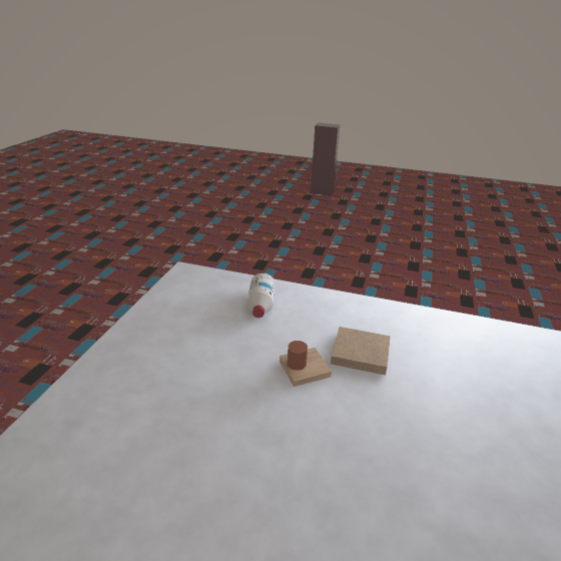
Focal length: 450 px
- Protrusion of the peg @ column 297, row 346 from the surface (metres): 0.048 m
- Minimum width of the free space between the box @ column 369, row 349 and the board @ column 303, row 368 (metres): 0.017 m
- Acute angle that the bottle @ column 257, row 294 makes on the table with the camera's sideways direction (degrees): 87 degrees
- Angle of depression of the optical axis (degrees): 32 degrees
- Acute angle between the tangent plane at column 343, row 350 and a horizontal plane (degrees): 0 degrees
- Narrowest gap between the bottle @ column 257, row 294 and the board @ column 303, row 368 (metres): 0.140 m
